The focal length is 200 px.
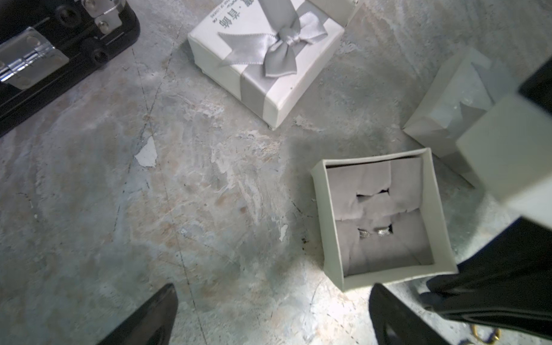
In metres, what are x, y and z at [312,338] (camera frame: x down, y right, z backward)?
(0.105, 0.025, -0.135)

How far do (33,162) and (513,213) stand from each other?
36.4 centimetres

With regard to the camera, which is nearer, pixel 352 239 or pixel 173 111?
pixel 352 239

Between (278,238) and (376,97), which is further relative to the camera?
(376,97)

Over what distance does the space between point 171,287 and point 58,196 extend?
0.389 ft

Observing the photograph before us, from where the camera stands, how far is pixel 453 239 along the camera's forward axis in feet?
0.52

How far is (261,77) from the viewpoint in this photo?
0.406ft

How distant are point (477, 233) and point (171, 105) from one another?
25.5 cm

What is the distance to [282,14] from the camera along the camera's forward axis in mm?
133

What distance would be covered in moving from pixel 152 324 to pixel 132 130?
0.13 m

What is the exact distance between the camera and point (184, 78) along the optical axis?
6.31 inches

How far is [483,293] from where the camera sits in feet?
0.37

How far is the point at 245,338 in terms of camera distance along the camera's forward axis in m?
0.13

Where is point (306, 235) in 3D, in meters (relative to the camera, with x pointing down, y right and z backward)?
(0.043, 0.022, -0.148)

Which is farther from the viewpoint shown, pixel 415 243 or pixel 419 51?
pixel 419 51

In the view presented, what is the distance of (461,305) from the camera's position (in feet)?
0.38

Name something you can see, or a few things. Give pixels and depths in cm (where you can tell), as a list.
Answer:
- lift-off lid box [394,277]
- pale lid [450,116]: 14.7 cm

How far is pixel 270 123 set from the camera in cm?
14.4
